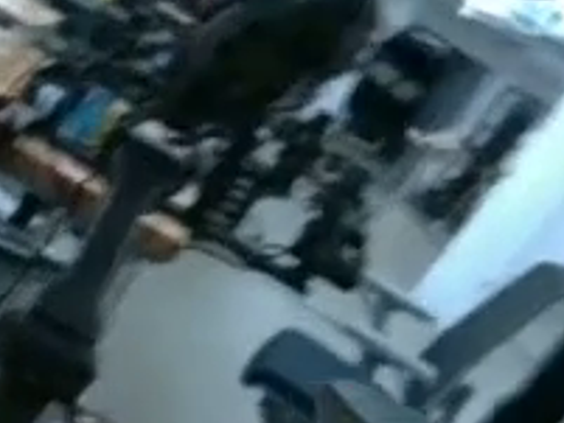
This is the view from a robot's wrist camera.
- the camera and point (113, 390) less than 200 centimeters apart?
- no
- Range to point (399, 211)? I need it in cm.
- Close to 539.6 centimeters.
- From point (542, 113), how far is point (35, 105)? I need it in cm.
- I'd say 394.9 centimeters.
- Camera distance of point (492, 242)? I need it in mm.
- 4956 millimeters or so.
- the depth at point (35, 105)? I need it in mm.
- Roughly 1775 millimeters from the viewpoint.
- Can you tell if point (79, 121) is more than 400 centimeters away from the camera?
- no
